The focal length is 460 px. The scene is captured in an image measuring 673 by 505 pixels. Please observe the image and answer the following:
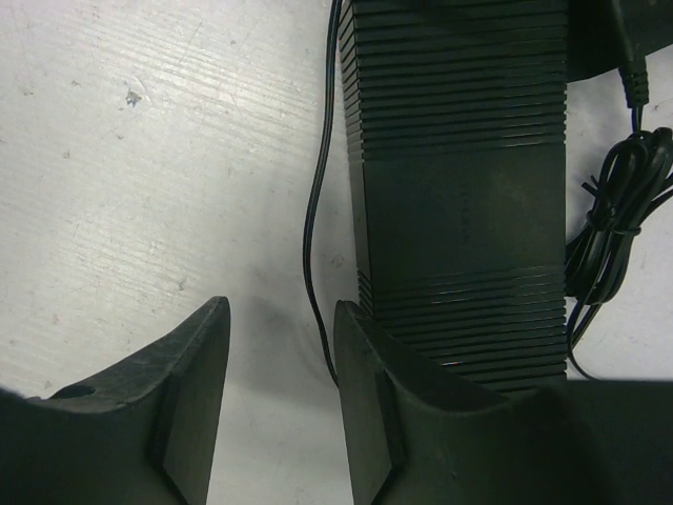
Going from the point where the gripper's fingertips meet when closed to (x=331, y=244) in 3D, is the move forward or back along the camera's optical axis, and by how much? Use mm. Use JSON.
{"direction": "forward", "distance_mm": 23}

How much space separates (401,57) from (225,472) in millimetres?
168

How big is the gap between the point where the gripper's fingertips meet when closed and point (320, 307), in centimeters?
2.9

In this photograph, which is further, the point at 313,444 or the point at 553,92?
the point at 313,444

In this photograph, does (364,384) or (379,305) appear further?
(379,305)

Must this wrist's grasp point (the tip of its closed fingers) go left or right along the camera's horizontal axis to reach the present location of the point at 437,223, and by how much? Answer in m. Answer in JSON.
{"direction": "right", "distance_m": 0.050}

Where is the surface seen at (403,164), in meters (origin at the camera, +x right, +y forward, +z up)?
(0.020, 0.143, 0.027)

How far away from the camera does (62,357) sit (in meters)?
0.165

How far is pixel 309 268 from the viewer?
0.171 metres

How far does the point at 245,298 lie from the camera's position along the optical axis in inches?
6.72

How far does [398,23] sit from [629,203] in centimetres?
9.6

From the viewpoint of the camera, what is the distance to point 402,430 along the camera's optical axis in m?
0.062

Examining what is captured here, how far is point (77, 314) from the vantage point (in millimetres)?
163

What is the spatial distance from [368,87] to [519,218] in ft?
0.207

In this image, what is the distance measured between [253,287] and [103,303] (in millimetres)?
57

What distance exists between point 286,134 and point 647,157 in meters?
0.116

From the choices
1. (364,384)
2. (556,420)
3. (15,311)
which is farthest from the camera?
(15,311)

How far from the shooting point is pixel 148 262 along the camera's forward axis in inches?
6.44

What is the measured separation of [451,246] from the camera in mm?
149

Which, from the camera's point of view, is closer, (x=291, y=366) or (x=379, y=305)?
(x=379, y=305)

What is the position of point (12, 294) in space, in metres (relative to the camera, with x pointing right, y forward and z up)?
(-0.122, 0.159, -0.016)

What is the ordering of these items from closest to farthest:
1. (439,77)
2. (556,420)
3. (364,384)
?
(556,420) < (364,384) < (439,77)

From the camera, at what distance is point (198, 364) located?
0.090 m

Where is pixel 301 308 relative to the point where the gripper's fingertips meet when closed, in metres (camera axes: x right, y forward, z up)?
(0.005, 0.026, -0.003)

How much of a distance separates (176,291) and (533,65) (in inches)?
5.56

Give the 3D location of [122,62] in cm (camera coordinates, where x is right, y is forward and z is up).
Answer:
(-7.4, 15.1, 6.6)

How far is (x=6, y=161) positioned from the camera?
0.494 ft
